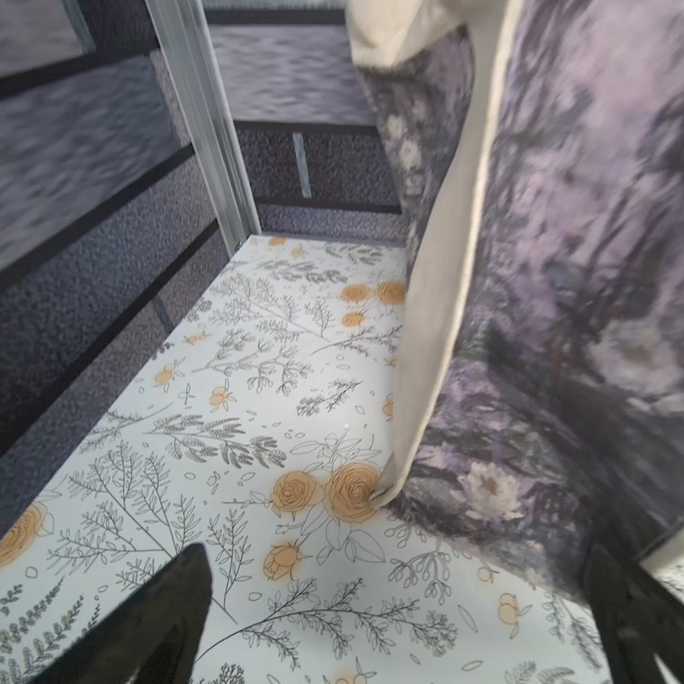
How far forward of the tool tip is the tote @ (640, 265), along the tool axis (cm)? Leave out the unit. 7.2
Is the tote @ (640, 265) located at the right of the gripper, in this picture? yes
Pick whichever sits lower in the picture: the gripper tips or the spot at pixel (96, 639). the spot at pixel (96, 639)
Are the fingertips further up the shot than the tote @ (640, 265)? no
